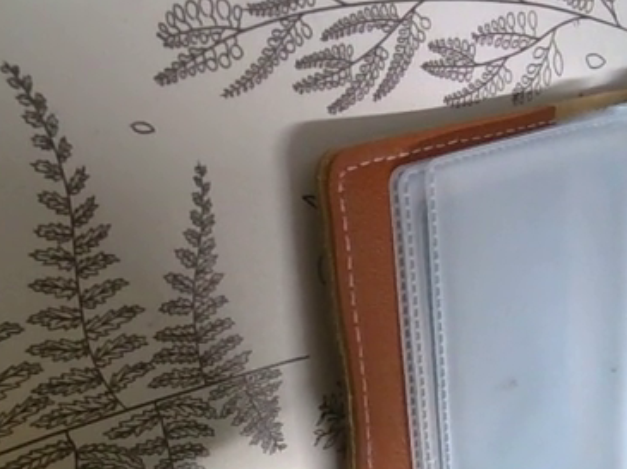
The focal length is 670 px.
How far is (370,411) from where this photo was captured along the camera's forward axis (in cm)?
11.0

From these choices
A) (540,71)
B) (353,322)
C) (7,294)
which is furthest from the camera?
(540,71)

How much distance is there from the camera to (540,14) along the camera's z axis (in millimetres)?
134

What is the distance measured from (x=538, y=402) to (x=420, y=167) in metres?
0.058

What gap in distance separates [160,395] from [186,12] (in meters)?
0.054

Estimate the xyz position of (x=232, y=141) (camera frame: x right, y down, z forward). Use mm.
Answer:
(-12, -13, 98)

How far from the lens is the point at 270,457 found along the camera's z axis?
110 mm

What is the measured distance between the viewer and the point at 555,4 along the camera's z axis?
13.6cm

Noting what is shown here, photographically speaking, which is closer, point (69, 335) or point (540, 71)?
point (69, 335)

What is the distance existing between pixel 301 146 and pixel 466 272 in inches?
1.40

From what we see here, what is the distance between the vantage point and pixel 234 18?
3.75 inches

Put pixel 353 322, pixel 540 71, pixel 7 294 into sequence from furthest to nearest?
pixel 540 71 > pixel 353 322 > pixel 7 294

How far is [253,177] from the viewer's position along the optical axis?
101 millimetres

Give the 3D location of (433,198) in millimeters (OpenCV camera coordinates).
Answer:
(19, -6, 109)

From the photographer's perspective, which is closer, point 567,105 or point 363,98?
point 363,98

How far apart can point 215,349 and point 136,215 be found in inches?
0.96

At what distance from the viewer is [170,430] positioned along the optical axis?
0.321ft

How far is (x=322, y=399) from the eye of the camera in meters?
0.115

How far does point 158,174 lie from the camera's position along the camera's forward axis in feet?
0.300

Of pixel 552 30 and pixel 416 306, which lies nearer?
pixel 416 306

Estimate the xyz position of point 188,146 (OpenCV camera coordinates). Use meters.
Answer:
(-0.018, -0.012, 0.094)

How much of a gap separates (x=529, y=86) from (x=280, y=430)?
3.20 inches
